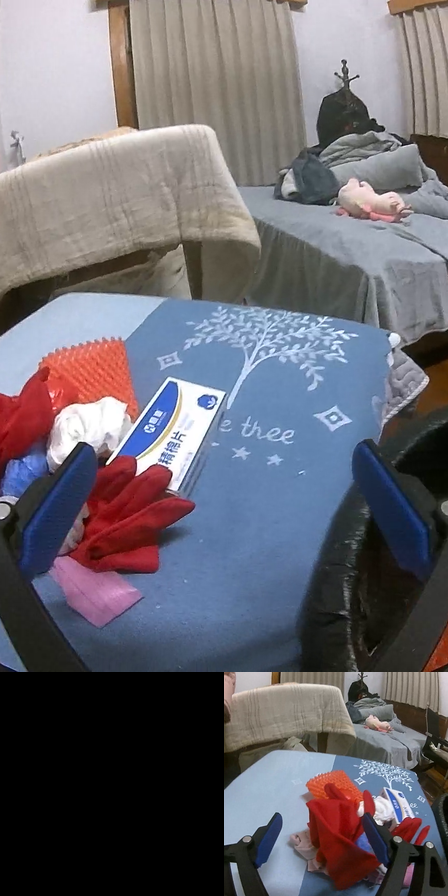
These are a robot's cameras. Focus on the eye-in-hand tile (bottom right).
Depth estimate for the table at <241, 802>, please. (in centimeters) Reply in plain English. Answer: The camera is separated from the table at <241, 802> by 22.3 cm.
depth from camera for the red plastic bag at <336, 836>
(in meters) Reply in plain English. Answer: The red plastic bag at <336, 836> lies at roughly 0.114 m from the camera.
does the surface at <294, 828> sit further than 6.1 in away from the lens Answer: yes
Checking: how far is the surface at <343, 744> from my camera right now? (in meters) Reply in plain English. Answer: Looking through the camera, the surface at <343, 744> is about 0.674 m away.
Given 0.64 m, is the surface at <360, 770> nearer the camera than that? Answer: yes
